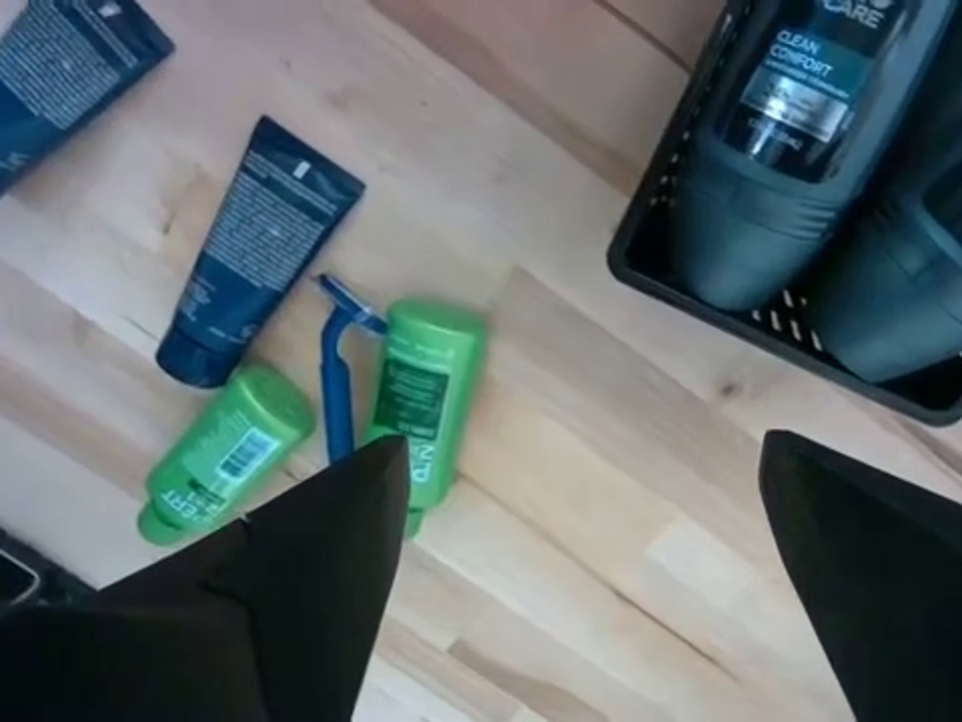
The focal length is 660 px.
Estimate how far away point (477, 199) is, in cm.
24.0
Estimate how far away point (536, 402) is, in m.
0.263
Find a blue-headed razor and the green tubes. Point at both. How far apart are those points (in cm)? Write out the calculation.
Blue-headed razor: at (339, 362), depth: about 24.8 cm
Green tubes: at (425, 392), depth: about 24.0 cm
Offset across the image: about 3.6 cm
Depth offset = 24.8 - 24.0 = 0.8 cm
Total distance = sqrt(offset across the image^2 + depth offset^2) = sqrt(3.6^2 + 0.8^2) = 3.7 cm
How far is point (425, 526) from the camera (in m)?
0.292
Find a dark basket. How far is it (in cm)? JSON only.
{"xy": [646, 253], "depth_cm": 18.7}
